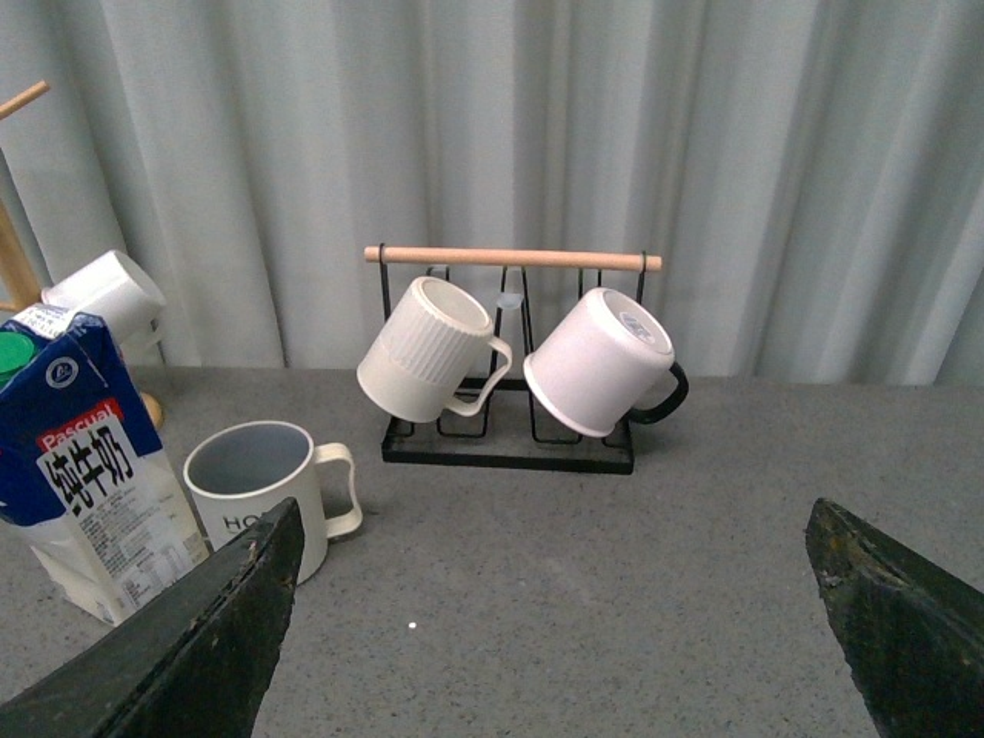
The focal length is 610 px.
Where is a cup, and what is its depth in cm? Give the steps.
Location: (254, 465)
Edge pixels: (186, 460), (357, 528)
Span in the image = sqrt((357 - 186)^2 + (528 - 460)^2) = 184 px
Actual span ≈ 13.3 cm
Depth = focal length * actual span / span in the image = 610 * 13.3 / 184 = 44.1 cm
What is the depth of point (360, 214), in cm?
60.9
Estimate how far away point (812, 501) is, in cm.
51.1
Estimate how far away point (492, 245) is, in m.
0.63
